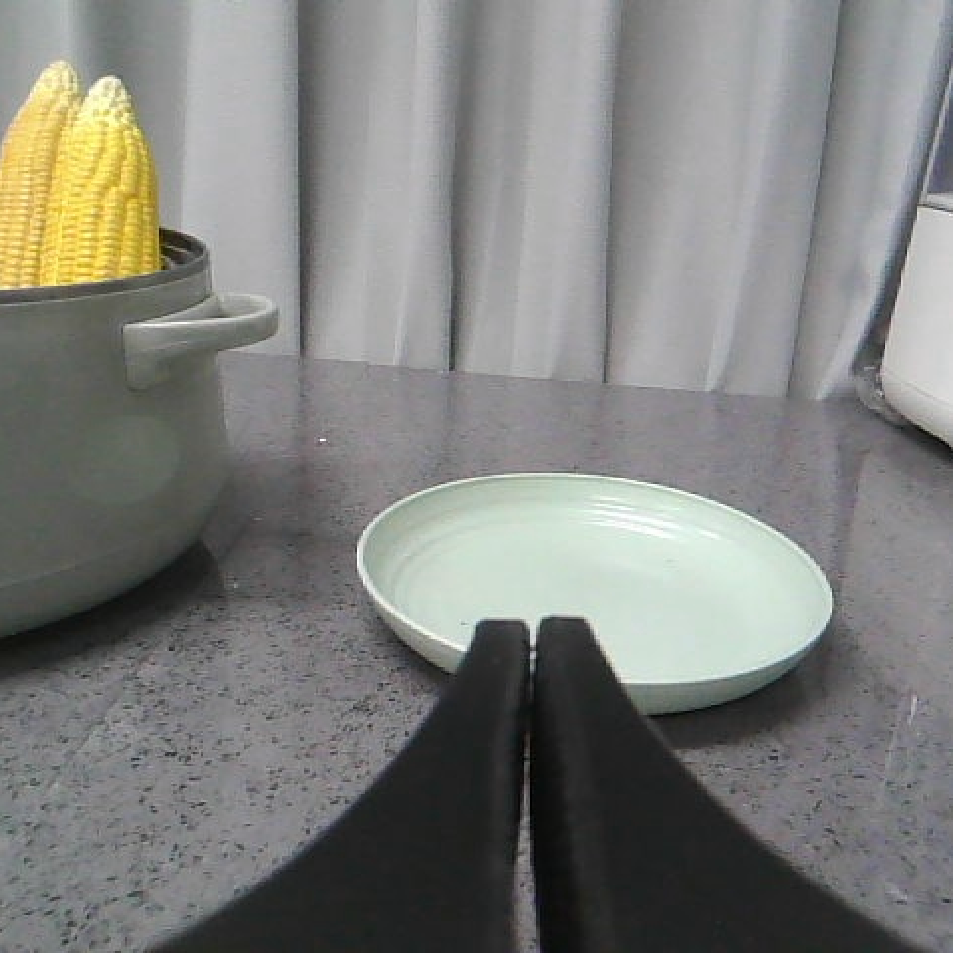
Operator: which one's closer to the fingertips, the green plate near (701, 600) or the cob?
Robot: The green plate
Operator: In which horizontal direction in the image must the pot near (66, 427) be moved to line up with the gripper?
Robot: Right
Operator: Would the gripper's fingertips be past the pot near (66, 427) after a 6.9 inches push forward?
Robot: No
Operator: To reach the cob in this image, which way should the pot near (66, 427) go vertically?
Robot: Up
